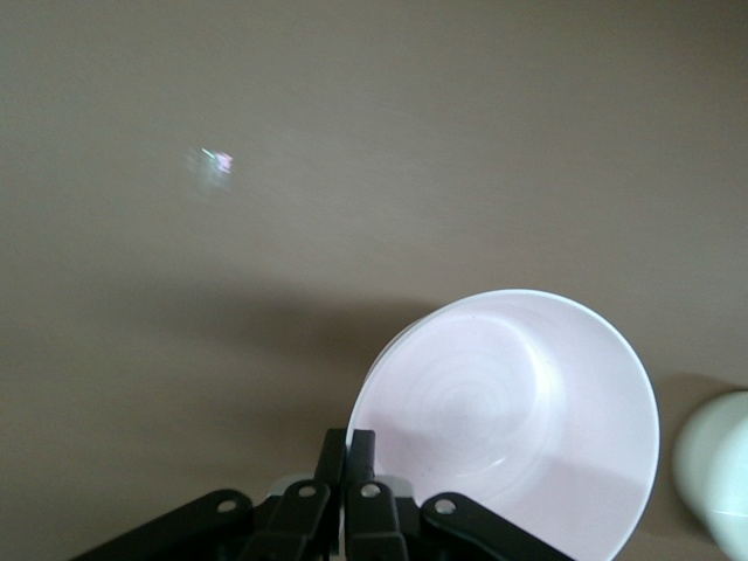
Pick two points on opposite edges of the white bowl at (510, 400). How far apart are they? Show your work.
Real size ≈ 10.3 cm
Edges: (376, 359), (657, 459)
Apparent size = √((657 - 376)² + (459 - 359)²) = 298 px
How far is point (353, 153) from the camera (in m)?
0.282
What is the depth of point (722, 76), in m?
0.294
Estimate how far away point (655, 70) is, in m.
0.292
